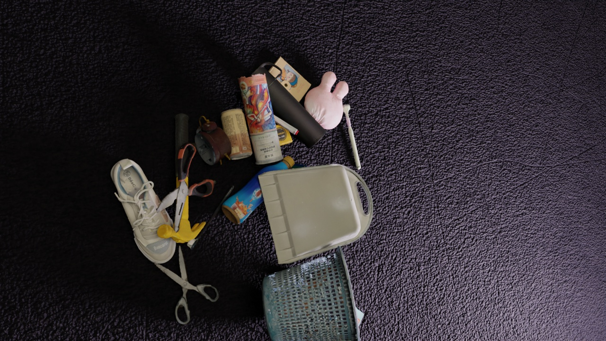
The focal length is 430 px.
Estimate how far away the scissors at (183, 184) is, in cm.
95.3
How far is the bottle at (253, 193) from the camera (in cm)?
107.1
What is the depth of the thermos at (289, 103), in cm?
113.3
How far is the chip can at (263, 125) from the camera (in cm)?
107.0
